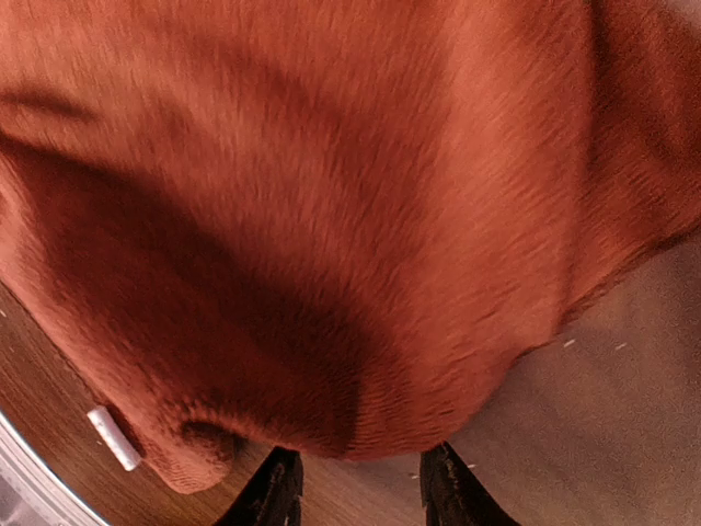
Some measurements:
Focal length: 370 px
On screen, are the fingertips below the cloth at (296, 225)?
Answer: Yes.
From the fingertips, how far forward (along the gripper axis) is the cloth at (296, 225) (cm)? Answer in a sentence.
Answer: The gripper's remaining advance to be level with the cloth at (296, 225) is 1.9 cm.
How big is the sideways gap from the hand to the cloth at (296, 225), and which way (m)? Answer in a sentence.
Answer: With respect to the gripper tips, the lateral displacement of the cloth at (296, 225) is 0.016 m left.
